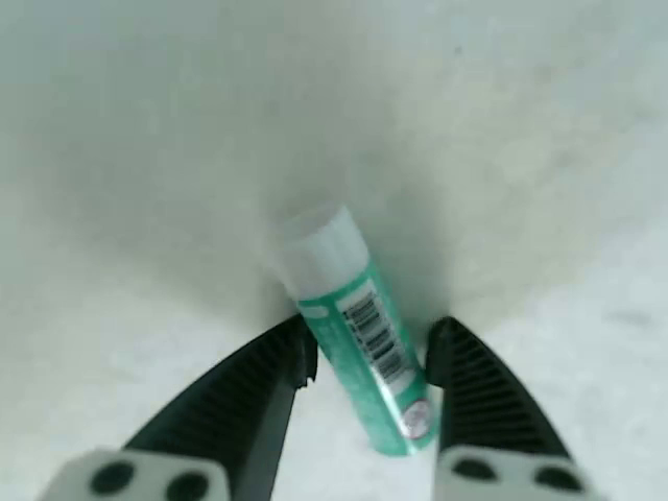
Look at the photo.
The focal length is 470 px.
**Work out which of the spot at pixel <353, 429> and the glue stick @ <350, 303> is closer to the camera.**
The glue stick @ <350, 303>.

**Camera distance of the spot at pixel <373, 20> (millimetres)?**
I'd say 107mm.

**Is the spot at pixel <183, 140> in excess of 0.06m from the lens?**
Yes.

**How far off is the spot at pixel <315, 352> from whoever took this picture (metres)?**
Looks like 0.139m.

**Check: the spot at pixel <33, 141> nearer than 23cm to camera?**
Yes.

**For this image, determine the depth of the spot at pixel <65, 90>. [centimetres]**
About 10.9cm.

